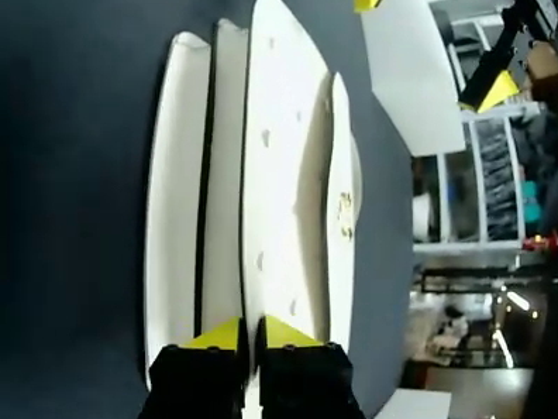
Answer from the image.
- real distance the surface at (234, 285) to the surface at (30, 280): 3.2 inches
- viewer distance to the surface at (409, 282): 24.4 inches
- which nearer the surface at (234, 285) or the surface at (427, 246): The surface at (234, 285)
